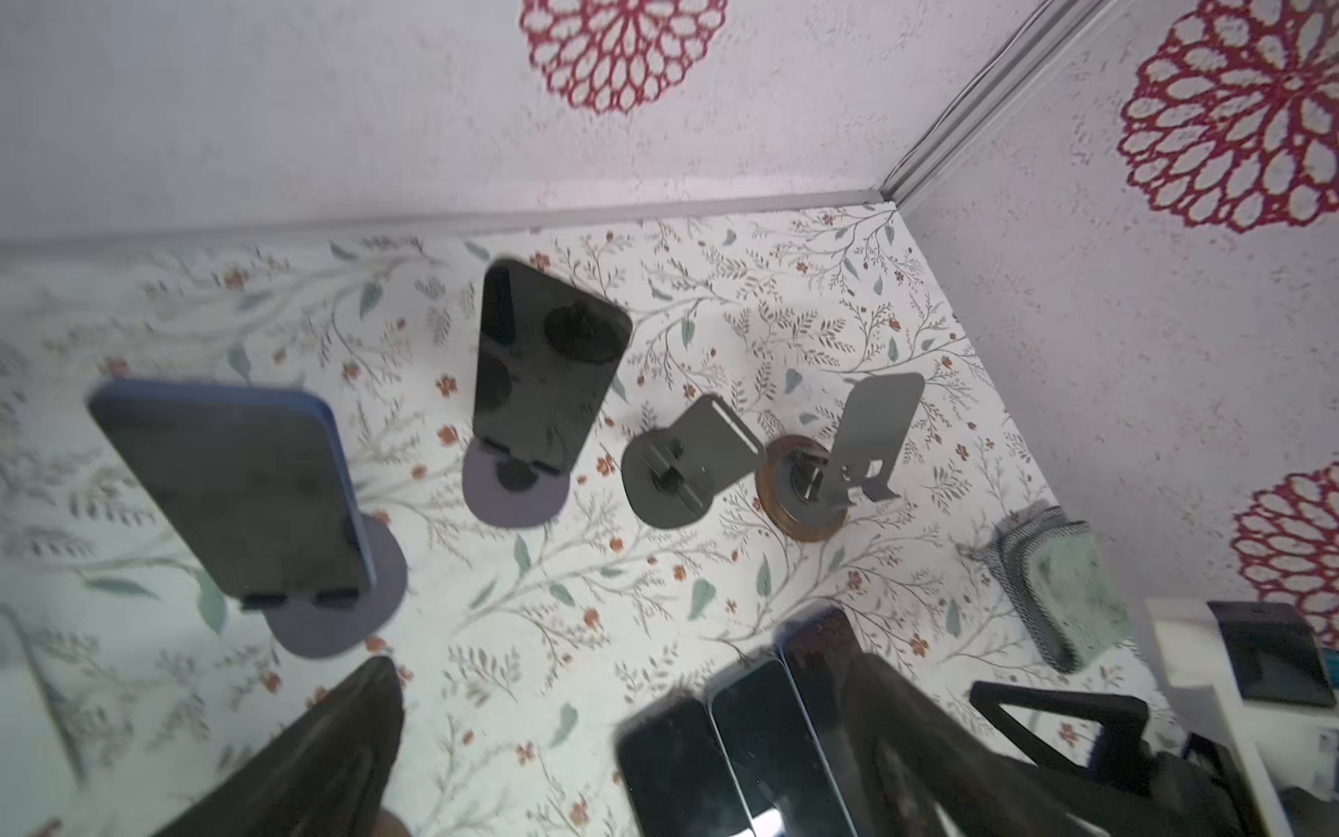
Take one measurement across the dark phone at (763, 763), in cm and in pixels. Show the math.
Real size ≈ 6.4 cm
Opposite edges: (735, 776), (814, 742)
Size in the image = √((814 − 735)² + (776 − 742)²) = 86 px
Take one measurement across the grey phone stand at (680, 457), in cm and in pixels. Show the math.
Real size ≈ 6.1 cm
Opposite edges: (656, 430), (713, 495)
Size in the image = √((713 − 656)² + (495 − 430)²) = 86 px
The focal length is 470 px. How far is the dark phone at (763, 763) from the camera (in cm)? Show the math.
Depth = focal length × real size ÷ size in the image = 470 × 6.4 ÷ 86 = 35.0 cm
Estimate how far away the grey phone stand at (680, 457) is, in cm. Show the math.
Depth = focal length × real size ÷ size in the image = 470 × 6.1 ÷ 86 = 33.3 cm
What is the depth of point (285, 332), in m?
0.349
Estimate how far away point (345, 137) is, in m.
0.345
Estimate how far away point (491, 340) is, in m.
0.240
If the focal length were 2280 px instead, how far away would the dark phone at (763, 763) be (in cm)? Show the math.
Depth = focal length × real size ÷ size in the image = 2280 × 6.4 ÷ 86 = 169.7 cm
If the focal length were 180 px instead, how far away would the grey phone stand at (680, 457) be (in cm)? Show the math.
Depth = focal length × real size ÷ size in the image = 180 × 6.1 ÷ 86 = 12.8 cm
